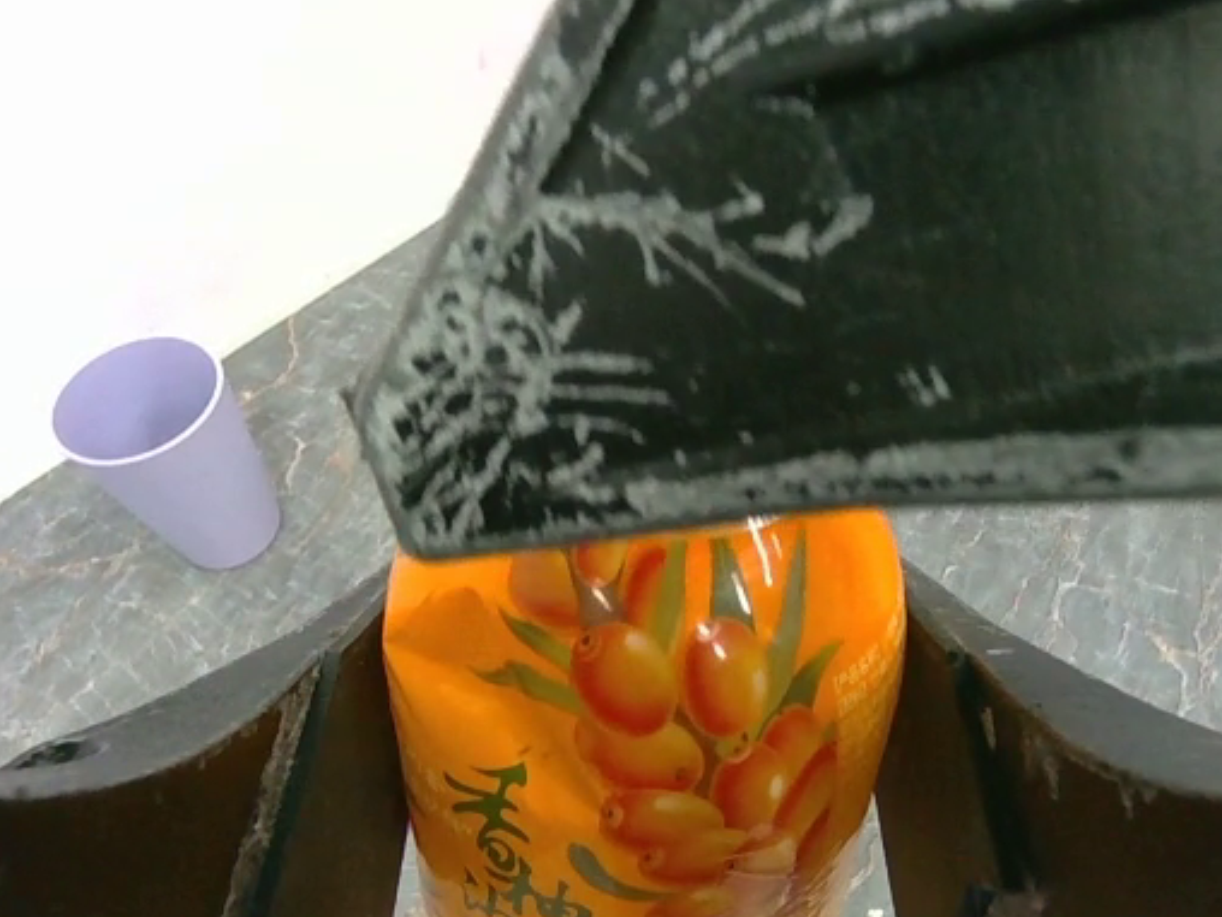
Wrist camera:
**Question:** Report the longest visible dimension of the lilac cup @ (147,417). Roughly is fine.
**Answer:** 0.14 metres

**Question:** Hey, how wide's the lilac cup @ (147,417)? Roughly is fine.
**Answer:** 0.08 metres

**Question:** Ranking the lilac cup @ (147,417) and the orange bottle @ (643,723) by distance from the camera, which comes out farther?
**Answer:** The lilac cup

